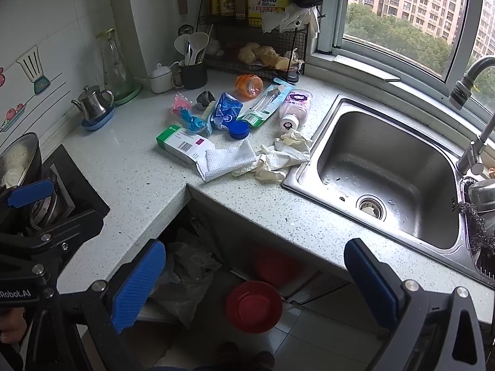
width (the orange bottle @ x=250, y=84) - 3.0 inches
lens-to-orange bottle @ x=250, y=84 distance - 20.0 inches
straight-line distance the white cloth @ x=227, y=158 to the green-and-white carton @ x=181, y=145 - 3.9 inches
